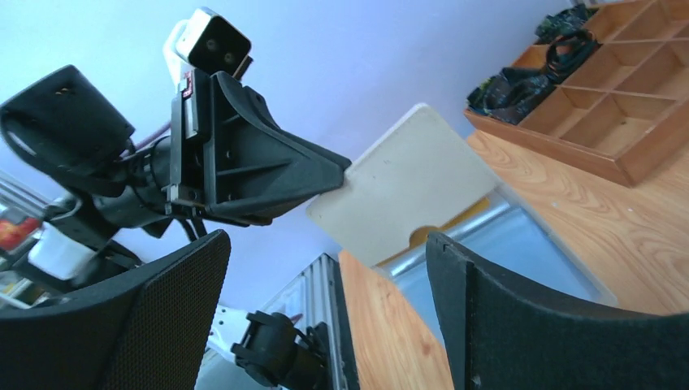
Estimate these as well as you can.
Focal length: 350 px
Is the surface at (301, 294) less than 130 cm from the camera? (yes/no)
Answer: yes
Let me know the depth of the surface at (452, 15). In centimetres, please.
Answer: 64.0 cm, roughly.
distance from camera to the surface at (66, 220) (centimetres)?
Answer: The camera is 29.0 cm from the surface at (66, 220).
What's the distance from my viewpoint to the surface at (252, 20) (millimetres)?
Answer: The camera is 611 mm from the surface at (252, 20).
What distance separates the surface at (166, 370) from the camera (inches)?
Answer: 3.8 in, roughly.
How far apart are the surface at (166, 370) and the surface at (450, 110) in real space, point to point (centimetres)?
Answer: It comes to 70.4 cm.
